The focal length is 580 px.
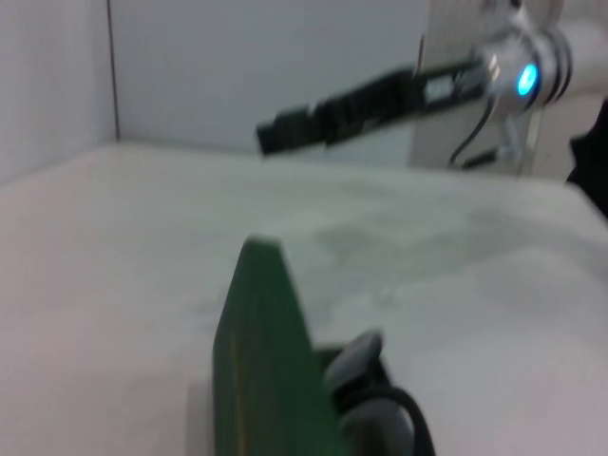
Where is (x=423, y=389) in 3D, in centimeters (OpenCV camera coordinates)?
(6.5, 8.2, 30.3)

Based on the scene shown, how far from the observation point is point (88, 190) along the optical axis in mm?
595

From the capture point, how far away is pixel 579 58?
0.36 m

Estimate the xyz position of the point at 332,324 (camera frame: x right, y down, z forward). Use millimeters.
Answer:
(22, 58, 362)

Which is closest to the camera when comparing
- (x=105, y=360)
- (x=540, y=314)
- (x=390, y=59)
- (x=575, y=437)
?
(x=575, y=437)

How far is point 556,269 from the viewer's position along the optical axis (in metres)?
0.46

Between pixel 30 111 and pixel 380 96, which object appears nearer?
pixel 380 96

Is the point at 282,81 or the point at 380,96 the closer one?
the point at 380,96

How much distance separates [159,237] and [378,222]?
0.20m

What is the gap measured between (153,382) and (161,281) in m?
0.12

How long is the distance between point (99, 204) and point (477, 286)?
0.35m

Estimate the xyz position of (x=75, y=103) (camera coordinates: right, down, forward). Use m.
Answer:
(-0.255, -0.147, 0.669)

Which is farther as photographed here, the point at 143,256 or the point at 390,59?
the point at 390,59

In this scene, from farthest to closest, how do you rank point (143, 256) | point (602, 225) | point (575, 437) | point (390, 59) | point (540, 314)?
1. point (390, 59)
2. point (602, 225)
3. point (143, 256)
4. point (540, 314)
5. point (575, 437)

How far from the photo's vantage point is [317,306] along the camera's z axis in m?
0.39

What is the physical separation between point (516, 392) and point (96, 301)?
25.9 centimetres

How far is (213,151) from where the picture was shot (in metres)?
0.75

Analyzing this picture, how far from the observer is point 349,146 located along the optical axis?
729 millimetres

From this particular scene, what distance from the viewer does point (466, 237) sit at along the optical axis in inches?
20.39

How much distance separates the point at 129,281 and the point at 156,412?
0.15 metres

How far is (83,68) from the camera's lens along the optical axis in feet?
2.21

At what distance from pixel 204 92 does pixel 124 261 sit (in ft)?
1.14

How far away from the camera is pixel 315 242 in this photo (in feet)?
1.62
